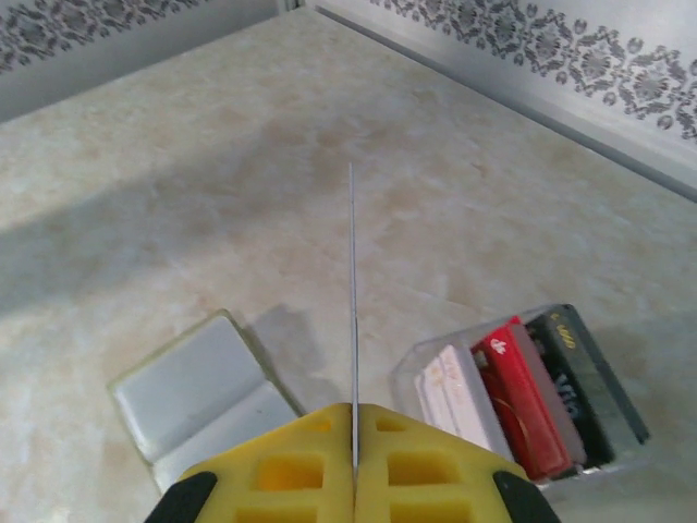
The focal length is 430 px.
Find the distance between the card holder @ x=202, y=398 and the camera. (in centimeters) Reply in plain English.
From where the picture was taken, the card holder @ x=202, y=398 is about 31.2 cm away.

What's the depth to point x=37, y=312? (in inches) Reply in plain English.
The distance from the camera to point x=37, y=312 is 15.3 in.

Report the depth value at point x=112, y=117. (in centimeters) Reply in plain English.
The z-distance from the camera to point x=112, y=117 is 58.1 cm.

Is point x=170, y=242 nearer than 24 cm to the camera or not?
no

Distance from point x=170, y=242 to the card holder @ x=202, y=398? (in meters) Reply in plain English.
distance from the card holder @ x=202, y=398 to point x=170, y=242 is roughly 0.183 m

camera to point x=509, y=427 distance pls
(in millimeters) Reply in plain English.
Relative to the camera, point x=509, y=427 sits at a depth of 255 mm.

